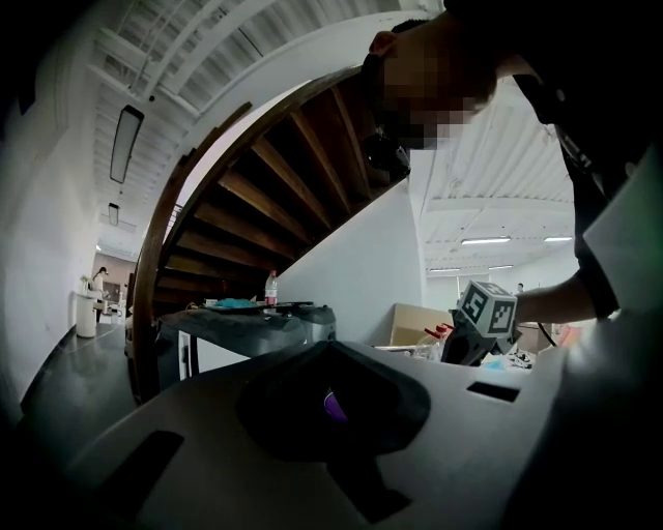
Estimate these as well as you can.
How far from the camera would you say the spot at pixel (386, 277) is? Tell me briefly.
The range from the camera to the spot at pixel (386, 277) is 147.4 centimetres.
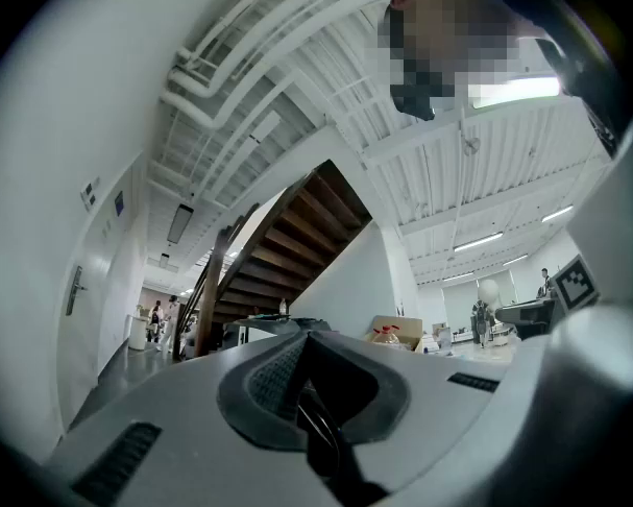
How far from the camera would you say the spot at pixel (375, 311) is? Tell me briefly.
The range from the camera to the spot at pixel (375, 311) is 186.3 centimetres.
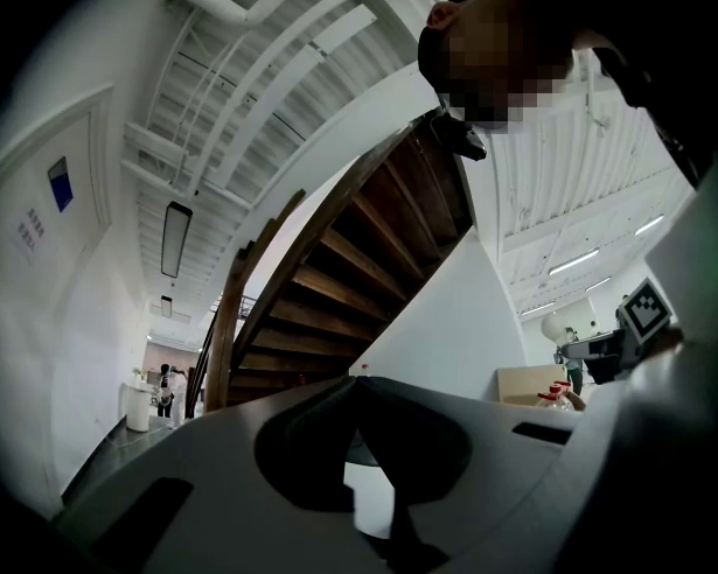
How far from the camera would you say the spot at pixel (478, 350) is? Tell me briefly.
The range from the camera to the spot at pixel (478, 350) is 128.0 centimetres.
